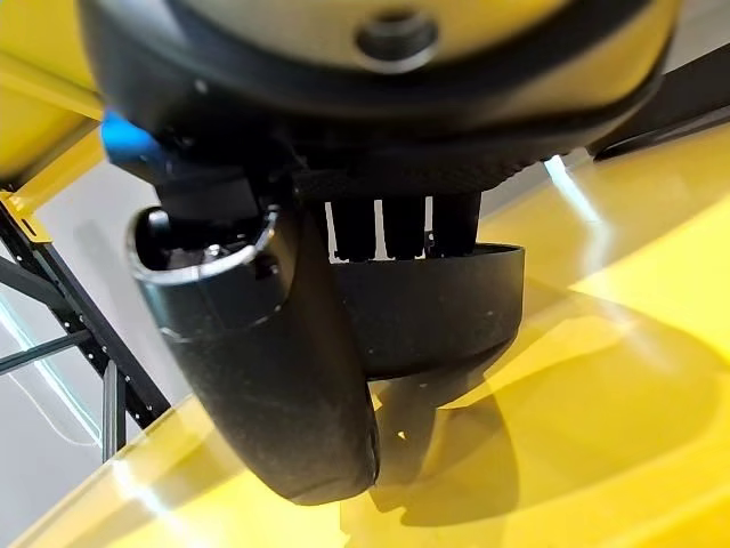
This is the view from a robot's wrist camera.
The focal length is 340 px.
* **the point at (x=680, y=419) camera range (inches):** 2.7
* **the point at (x=370, y=376) ↔ the point at (x=289, y=297) distance (inches):** 1.8
* **depth at the point at (x=289, y=297) (inches):** 2.1
* **measured depth of the point at (x=437, y=492) (inches):** 3.4
* **the point at (x=590, y=452) depth from viewpoint (inches):** 2.9
* **the point at (x=354, y=372) depth (from camera) (inches):** 2.7
